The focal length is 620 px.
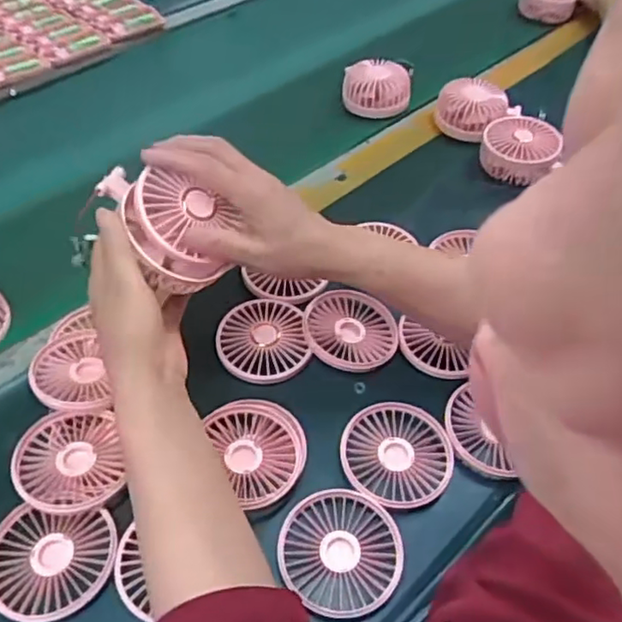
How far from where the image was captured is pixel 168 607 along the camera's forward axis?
354 millimetres

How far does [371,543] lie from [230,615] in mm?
145

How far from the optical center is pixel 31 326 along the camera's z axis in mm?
674

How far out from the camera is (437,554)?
46.6 centimetres

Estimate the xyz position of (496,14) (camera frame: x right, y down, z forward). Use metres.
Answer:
(0.303, -0.485, 1.006)

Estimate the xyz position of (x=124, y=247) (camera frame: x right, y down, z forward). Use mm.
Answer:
(-126, -43, 417)

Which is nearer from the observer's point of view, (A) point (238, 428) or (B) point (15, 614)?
(B) point (15, 614)

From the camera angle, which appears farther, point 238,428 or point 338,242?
point 238,428

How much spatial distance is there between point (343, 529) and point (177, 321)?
0.202m

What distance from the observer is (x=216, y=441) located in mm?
506

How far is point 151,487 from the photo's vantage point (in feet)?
1.265

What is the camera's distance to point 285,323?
56.7 centimetres

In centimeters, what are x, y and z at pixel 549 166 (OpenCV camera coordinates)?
(26.8, -16.2, 69.0)

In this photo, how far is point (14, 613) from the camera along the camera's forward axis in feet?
1.346

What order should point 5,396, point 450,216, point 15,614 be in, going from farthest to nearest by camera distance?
point 450,216 → point 5,396 → point 15,614

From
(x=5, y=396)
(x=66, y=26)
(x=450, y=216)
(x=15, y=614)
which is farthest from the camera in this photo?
(x=66, y=26)

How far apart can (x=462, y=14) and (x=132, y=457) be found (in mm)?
902

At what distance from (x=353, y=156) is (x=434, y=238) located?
158 mm

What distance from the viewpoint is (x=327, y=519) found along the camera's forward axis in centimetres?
46.9

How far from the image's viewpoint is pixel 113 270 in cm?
40.7

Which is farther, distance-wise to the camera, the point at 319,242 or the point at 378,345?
the point at 378,345

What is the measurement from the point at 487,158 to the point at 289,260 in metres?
0.374

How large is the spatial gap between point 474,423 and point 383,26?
732 mm
